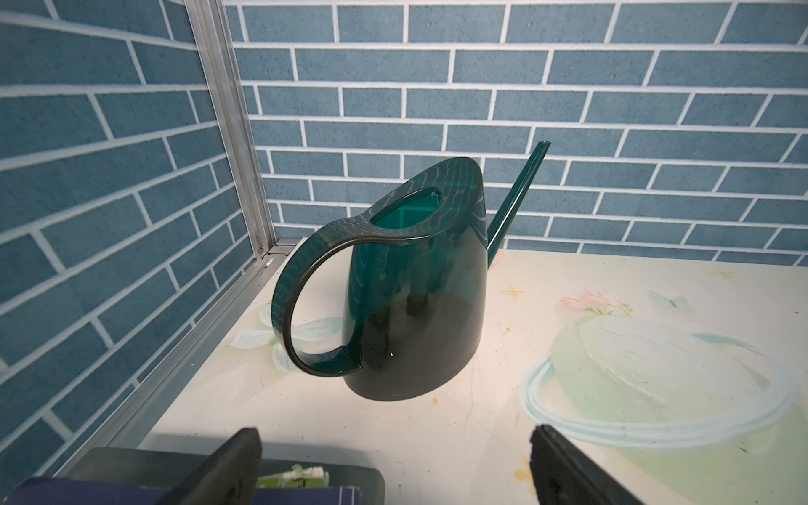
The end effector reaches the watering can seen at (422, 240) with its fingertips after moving 0.02 meters to the right, 0.02 meters up and 0.12 meters forward.
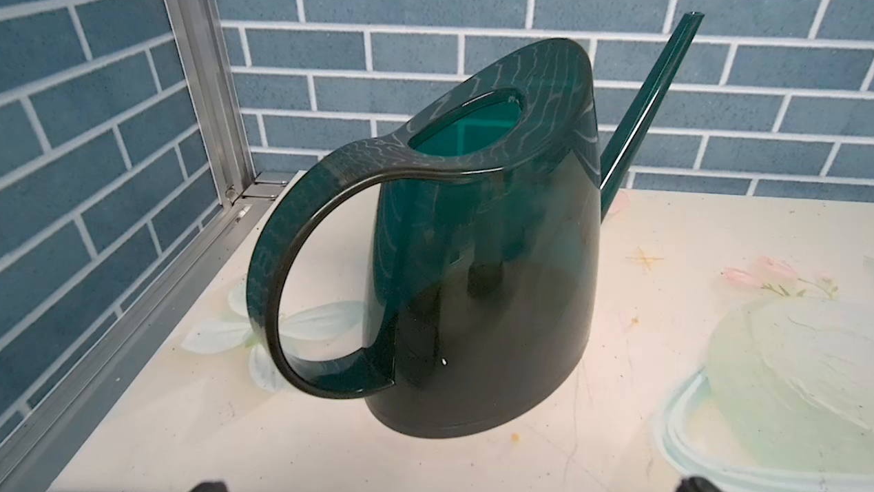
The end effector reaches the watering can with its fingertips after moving 0.02 meters to the right, 0.02 meters up and 0.12 meters forward.
